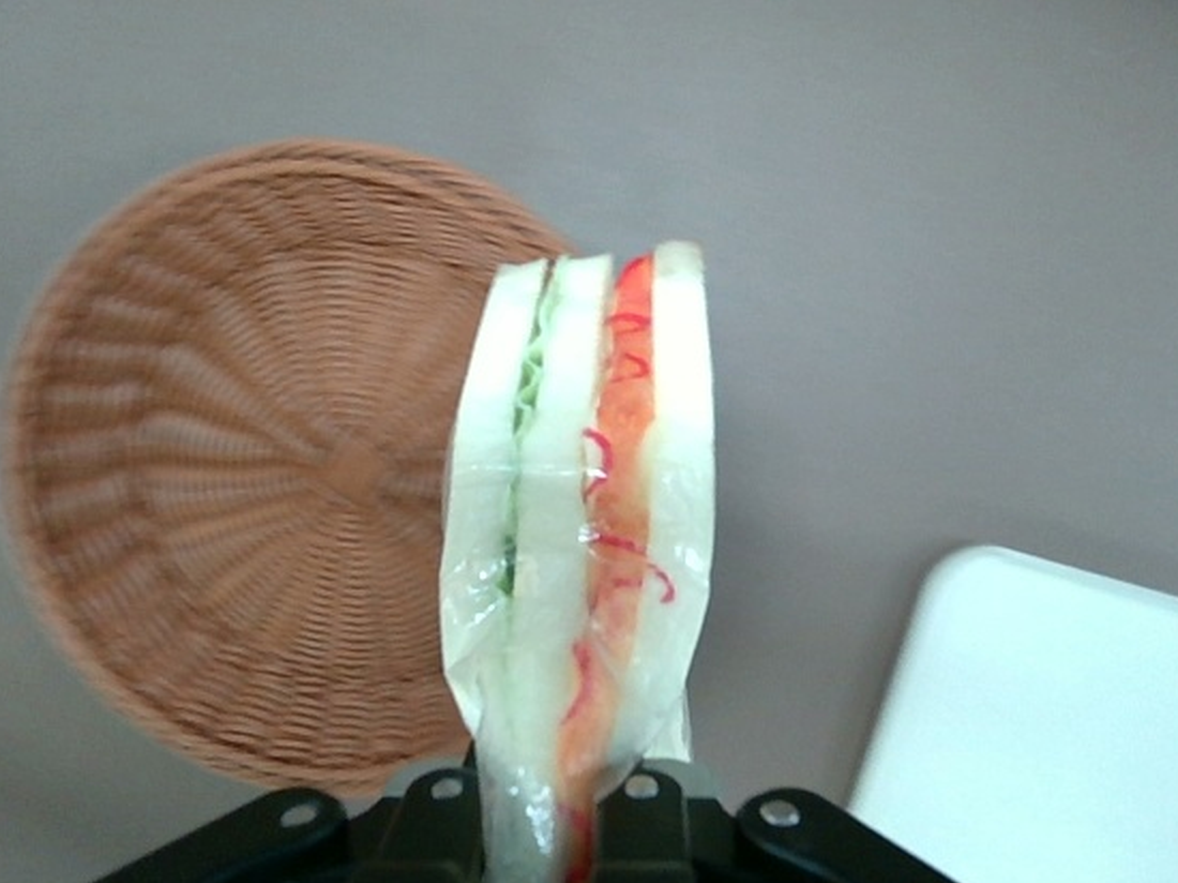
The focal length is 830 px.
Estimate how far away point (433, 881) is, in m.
0.090
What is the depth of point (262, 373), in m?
0.399
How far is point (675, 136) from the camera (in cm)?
40.2
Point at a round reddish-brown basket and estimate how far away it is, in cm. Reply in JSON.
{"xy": [236, 369], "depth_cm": 40.0}
